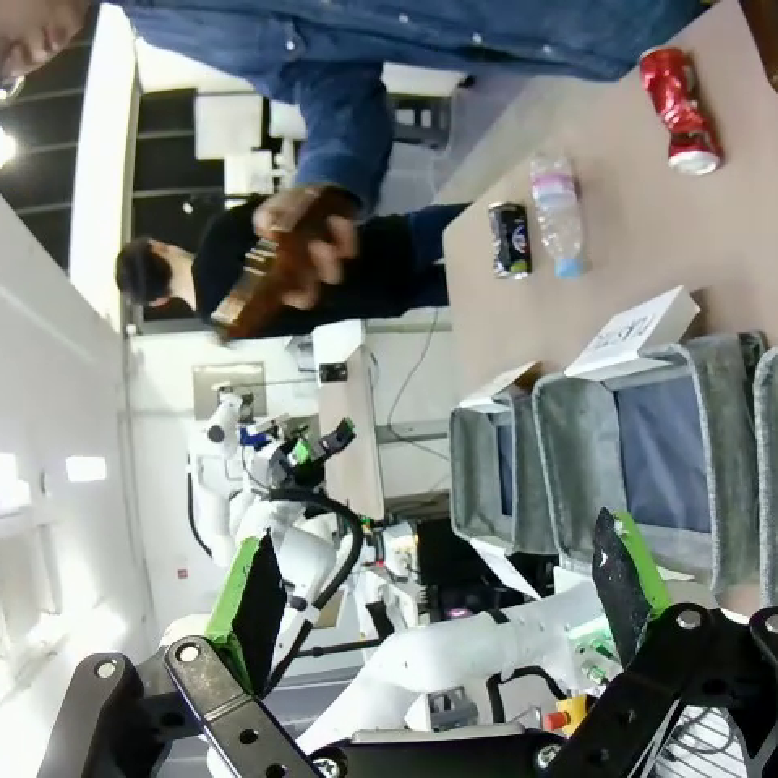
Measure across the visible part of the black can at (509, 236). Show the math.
Physical span ≈ 11.5 cm
Edge pixels: (506, 203), (513, 278)
Span in the image = √((513 - 506)² + (278 - 203)²) = 75 px
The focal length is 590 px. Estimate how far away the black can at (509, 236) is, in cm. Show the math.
Depth = focal length × physical span / span in the image = 590 × 11.5 / 75 = 90.5 cm
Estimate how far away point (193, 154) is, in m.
5.488
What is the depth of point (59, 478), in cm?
312.6
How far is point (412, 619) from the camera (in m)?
1.918
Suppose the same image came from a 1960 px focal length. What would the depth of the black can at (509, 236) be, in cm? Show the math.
Depth = focal length × physical span / span in the image = 1960 × 11.5 / 75 = 300.5 cm
